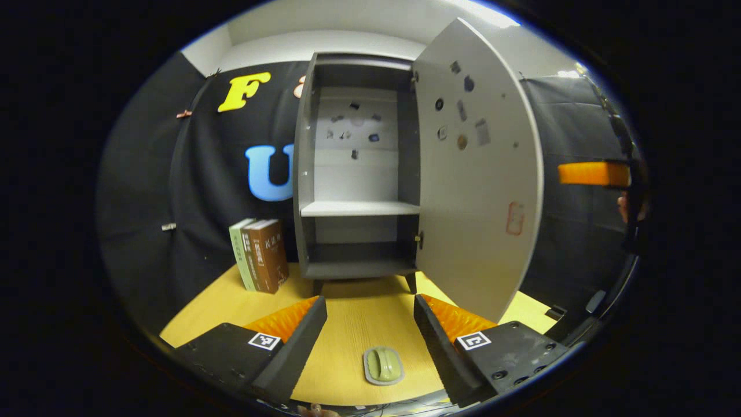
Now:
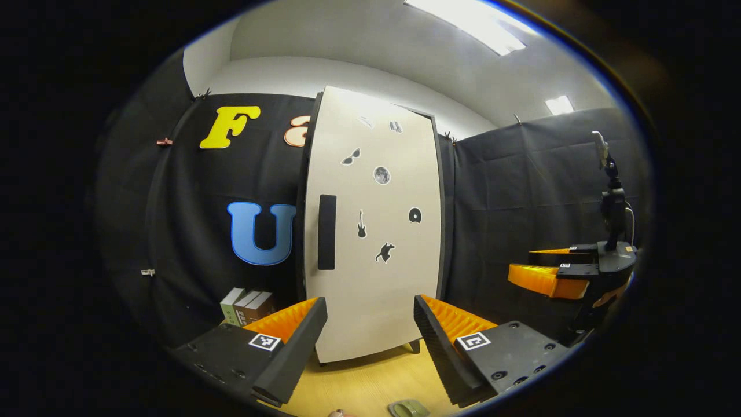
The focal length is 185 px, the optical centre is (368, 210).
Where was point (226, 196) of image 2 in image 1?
[244, 144]
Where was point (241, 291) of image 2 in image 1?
[251, 220]
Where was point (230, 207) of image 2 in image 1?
[248, 152]
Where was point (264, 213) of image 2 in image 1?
[278, 153]
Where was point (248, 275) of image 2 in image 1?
[262, 213]
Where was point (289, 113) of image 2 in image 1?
[297, 74]
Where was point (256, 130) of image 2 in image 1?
[268, 90]
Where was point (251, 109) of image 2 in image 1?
[262, 75]
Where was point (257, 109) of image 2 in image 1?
[267, 74]
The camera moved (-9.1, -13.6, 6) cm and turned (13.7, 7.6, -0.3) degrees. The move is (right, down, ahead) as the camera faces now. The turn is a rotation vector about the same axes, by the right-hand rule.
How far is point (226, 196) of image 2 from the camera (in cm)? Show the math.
Match in image 1: (244, 144)
Lens distortion: too large to triangulate
Depth ≈ 66.7 cm
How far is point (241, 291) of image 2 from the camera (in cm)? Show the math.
Match in image 1: (251, 220)
Lens distortion: too large to triangulate
Depth ≈ 46.9 cm
